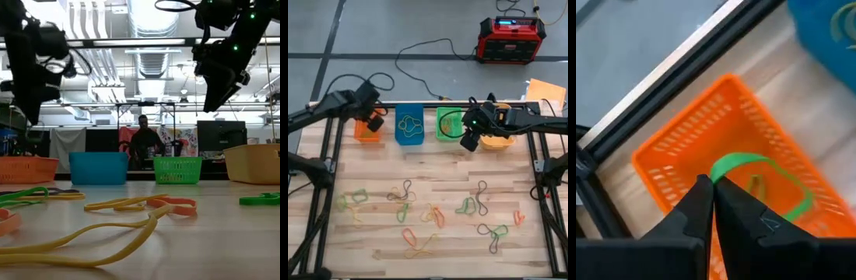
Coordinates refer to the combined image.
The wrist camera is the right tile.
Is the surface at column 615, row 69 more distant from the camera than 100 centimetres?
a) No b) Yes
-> b
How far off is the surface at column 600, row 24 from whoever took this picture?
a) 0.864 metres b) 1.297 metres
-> b
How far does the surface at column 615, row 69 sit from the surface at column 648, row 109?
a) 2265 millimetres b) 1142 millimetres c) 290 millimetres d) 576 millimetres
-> b
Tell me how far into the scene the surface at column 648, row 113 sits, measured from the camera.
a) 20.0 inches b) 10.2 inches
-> b
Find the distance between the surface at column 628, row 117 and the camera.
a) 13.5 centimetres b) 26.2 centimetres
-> b
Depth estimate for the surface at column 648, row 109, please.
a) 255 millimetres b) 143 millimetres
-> a
